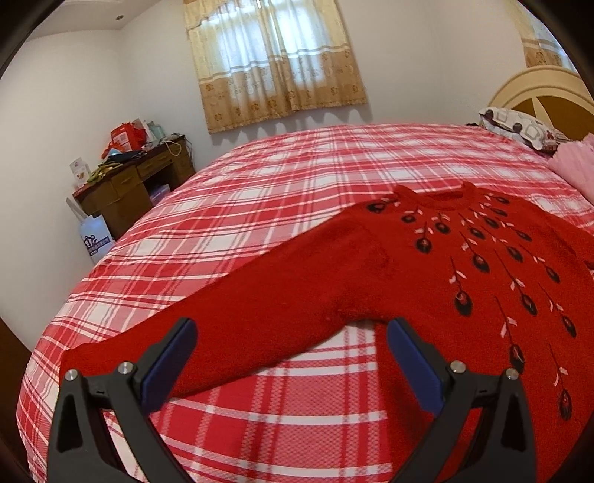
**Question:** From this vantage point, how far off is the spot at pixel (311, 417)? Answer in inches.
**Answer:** 4.9

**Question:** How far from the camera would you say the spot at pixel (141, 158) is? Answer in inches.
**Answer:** 54.1

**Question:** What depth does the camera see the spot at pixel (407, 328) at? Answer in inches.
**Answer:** 3.6

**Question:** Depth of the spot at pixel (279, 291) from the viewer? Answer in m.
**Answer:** 0.224

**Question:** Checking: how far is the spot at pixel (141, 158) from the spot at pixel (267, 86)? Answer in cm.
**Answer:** 117.0

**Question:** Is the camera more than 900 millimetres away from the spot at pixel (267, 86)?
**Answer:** Yes.

